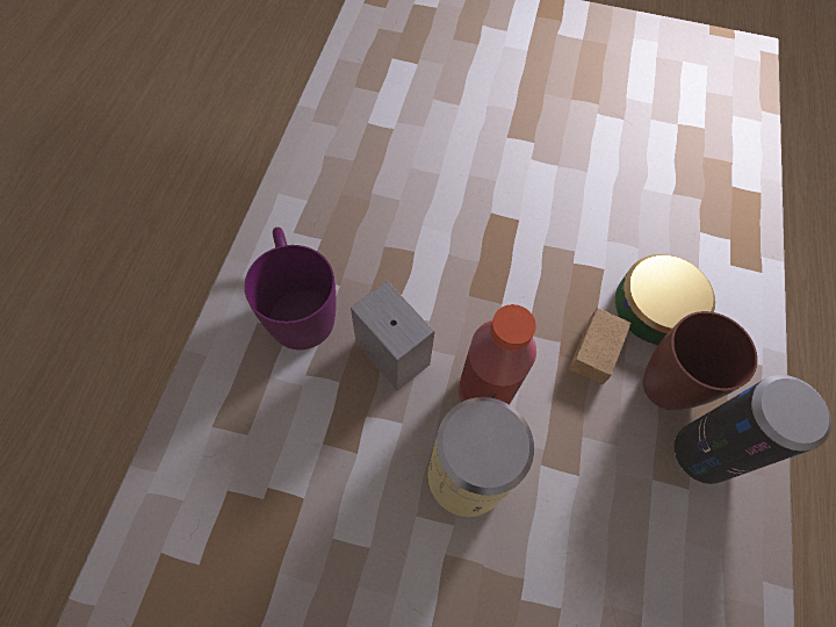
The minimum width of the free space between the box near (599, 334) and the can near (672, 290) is 0.5cm.
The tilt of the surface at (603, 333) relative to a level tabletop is 0 deg.
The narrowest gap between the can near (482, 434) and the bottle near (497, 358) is 2.2cm.
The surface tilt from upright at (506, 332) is 89 deg.
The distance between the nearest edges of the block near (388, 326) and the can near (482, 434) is 6.4cm.
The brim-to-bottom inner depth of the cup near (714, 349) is 8.7cm.
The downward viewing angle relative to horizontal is 64 deg.
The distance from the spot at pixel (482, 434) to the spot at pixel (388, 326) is 12.7cm.
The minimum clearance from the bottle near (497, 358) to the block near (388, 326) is 3.1cm.
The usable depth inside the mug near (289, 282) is 7.0cm.
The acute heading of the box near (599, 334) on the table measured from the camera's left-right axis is 63 deg.
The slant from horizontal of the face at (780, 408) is 0 deg.
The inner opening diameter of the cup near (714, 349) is 6.4cm.
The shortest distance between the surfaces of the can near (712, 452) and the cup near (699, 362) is 0.5cm.
